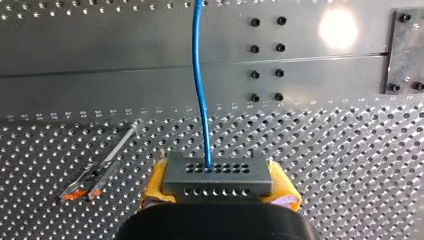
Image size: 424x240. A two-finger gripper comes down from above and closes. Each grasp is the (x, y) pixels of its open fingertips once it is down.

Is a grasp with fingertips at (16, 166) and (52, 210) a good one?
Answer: No

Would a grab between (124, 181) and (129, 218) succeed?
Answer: No

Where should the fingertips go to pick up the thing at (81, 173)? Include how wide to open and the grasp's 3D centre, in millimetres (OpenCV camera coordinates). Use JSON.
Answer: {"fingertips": [[71, 165], [99, 198]], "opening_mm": 40, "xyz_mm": [-117, 49, 278]}

